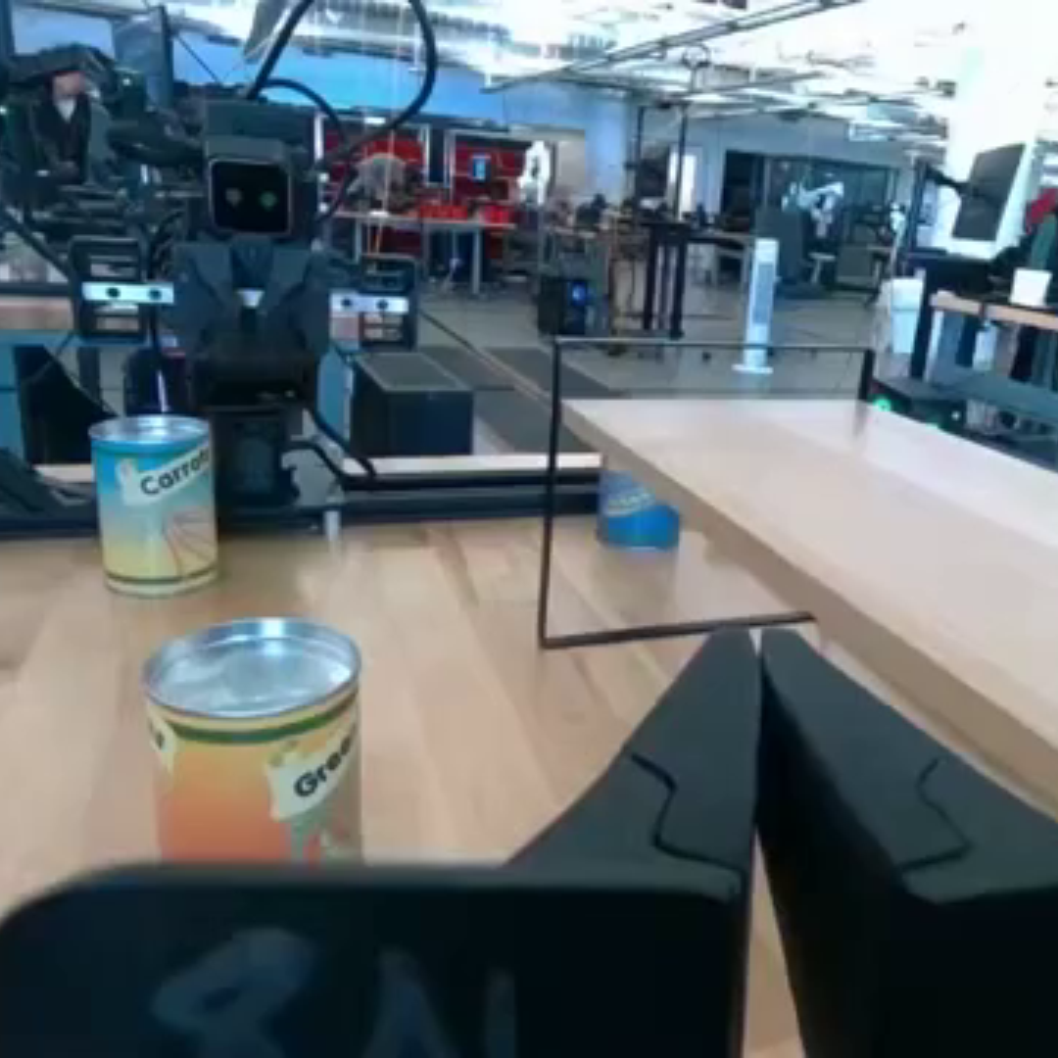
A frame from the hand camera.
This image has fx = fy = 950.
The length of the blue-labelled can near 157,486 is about 110 millimetres.
